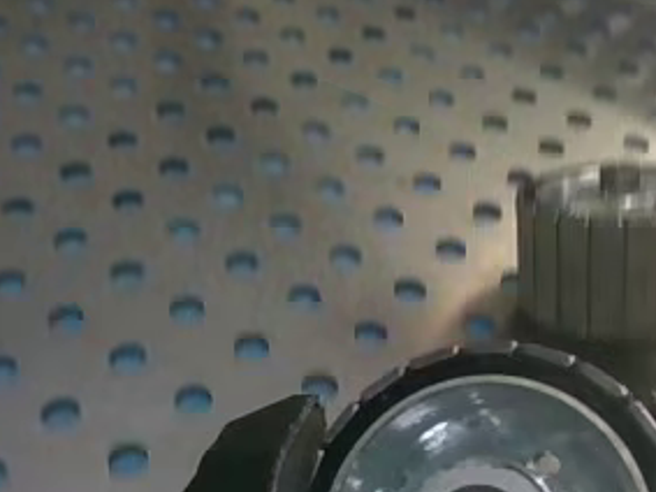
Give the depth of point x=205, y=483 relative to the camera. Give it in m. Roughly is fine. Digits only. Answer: 0.08
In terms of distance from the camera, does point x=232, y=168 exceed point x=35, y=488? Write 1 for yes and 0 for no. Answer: 1
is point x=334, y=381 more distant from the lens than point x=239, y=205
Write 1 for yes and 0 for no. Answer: 0
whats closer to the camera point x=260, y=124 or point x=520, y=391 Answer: point x=520, y=391
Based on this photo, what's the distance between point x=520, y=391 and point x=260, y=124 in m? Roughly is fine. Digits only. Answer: 0.15
